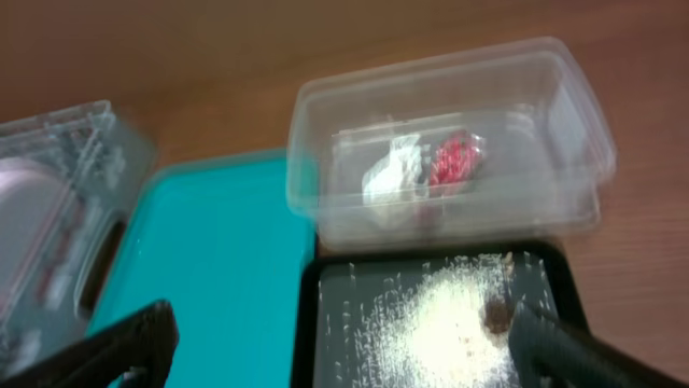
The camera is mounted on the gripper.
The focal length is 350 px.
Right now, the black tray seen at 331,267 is 33.5cm from the gripper tips.
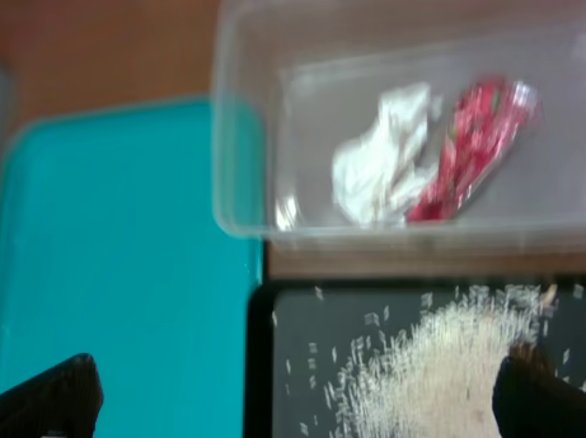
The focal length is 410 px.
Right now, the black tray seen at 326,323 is 25.4cm from the gripper tips.
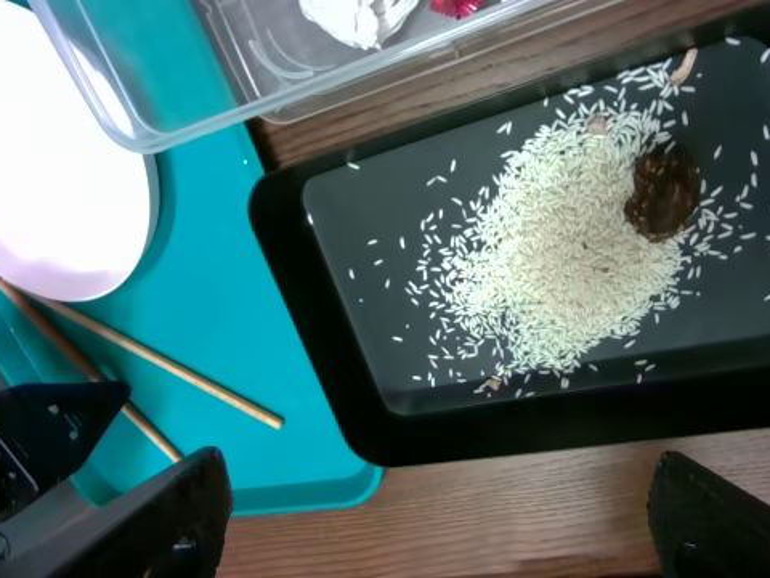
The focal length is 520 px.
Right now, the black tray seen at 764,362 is 25.5cm from the gripper tips.
